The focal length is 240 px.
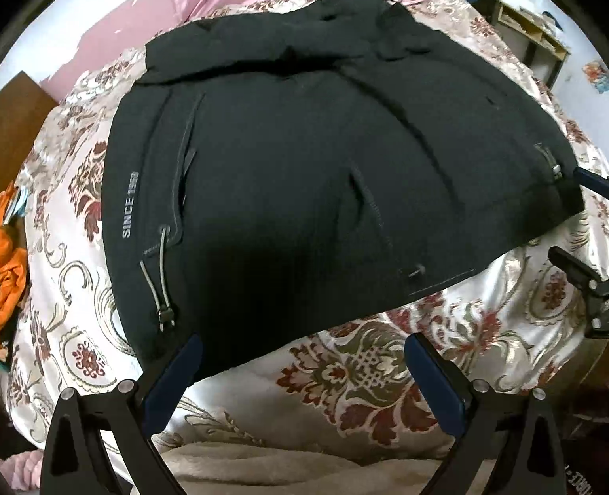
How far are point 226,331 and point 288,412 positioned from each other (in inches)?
3.27

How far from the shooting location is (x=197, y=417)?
147 millimetres

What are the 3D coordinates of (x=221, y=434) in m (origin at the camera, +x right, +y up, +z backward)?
(-0.067, -0.148, -0.145)

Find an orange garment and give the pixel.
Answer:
(6, 266)

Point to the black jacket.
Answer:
[307,180]

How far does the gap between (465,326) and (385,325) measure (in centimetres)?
7.0

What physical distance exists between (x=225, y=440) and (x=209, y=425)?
0.059ft

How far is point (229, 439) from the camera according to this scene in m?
0.145

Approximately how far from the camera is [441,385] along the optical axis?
0.224 ft

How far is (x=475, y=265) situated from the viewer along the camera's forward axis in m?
0.159

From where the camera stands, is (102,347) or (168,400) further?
(102,347)

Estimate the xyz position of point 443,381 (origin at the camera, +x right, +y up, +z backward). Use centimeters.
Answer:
(5.1, -4.7, -6.8)

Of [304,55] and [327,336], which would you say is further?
[304,55]

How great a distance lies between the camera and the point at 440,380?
0.230 feet

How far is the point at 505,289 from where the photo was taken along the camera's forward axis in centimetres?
15.6

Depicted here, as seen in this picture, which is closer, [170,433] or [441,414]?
[441,414]

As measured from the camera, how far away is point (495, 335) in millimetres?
154

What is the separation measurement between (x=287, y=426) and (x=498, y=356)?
19.7 cm

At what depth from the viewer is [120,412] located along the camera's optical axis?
4.5 centimetres

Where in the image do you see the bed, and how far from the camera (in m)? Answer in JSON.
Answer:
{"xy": [366, 385], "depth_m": 0.160}
